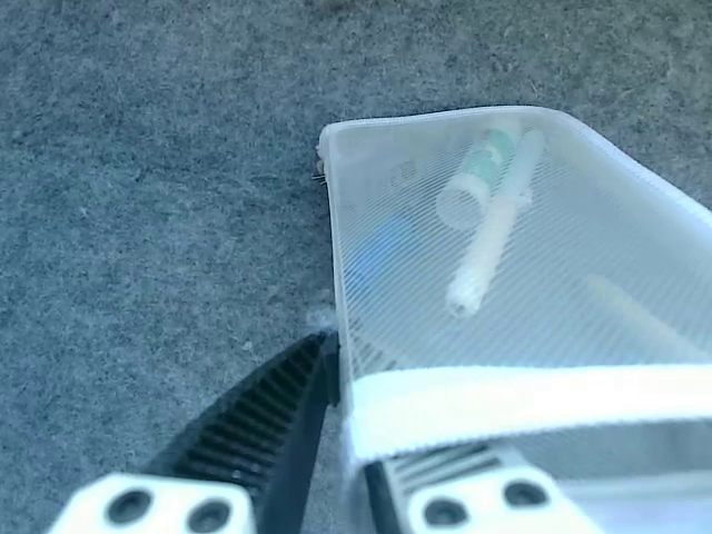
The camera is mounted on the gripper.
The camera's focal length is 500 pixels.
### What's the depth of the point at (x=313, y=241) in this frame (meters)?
I'd estimate 0.254 m.

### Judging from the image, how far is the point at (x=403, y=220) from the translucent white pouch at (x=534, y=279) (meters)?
They're about 0.067 m apart.

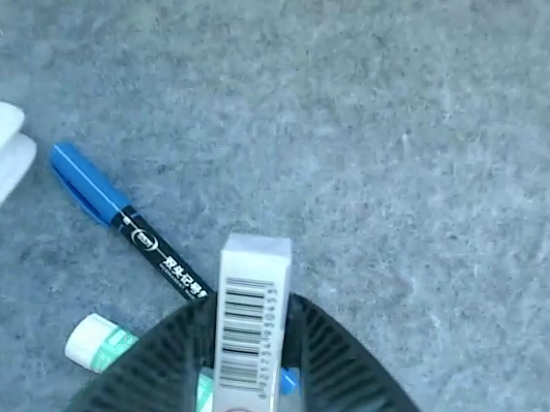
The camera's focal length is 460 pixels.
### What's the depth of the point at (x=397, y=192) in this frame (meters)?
I'd estimate 0.186 m.

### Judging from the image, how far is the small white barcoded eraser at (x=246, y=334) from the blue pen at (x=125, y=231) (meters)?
They're about 0.094 m apart.

